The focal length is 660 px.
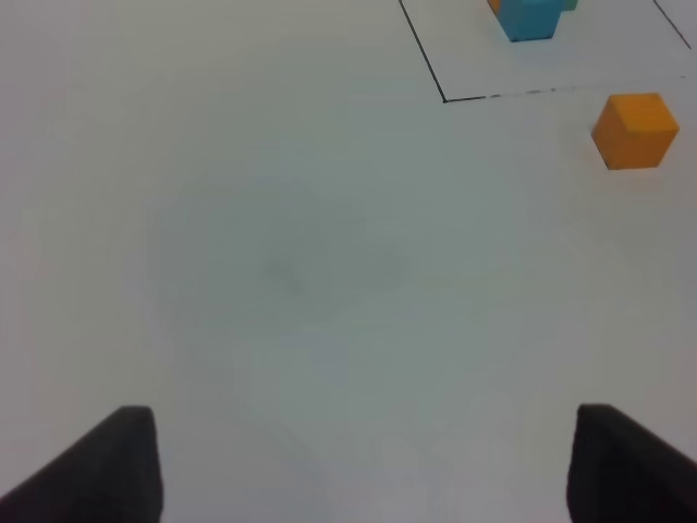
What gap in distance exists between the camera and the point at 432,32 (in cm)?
59.1

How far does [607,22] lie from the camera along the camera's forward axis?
2.019ft

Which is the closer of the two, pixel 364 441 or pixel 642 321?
pixel 364 441

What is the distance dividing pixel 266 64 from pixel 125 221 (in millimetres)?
192

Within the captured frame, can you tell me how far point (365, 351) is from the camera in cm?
39.2

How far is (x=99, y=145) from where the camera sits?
48.1 centimetres

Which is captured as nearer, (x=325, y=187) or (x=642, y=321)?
(x=642, y=321)

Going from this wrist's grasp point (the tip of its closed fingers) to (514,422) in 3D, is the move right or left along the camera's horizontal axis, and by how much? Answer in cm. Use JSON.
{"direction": "right", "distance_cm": 8.6}

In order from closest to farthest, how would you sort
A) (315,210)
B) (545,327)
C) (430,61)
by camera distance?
(545,327) < (315,210) < (430,61)

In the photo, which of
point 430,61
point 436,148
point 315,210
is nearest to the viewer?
point 315,210

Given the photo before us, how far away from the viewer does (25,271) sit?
0.412 m

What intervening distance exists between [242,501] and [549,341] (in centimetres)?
20.2

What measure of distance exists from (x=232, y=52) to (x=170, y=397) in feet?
1.026

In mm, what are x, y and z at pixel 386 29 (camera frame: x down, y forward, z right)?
(-209, 589, 28)

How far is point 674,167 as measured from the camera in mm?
504

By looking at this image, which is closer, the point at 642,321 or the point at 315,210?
the point at 642,321

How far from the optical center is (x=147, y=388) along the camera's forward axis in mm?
369

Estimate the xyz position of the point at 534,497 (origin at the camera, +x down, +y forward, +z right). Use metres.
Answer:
(0.120, 0.346, 0.093)

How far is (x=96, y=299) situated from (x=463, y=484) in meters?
0.239

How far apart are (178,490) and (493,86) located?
15.56 inches

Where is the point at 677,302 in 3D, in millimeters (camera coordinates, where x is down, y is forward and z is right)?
(23, 429, 208)

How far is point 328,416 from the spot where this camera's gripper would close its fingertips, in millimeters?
248

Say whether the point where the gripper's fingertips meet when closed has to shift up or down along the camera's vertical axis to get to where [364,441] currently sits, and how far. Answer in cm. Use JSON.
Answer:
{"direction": "down", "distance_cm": 6.5}

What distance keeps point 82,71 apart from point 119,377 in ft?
0.917

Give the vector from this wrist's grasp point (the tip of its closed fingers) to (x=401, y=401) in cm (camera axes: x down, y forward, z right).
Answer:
(4.7, 25.0, 2.3)

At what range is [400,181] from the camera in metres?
0.478

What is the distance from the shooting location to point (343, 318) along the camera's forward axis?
0.405 m
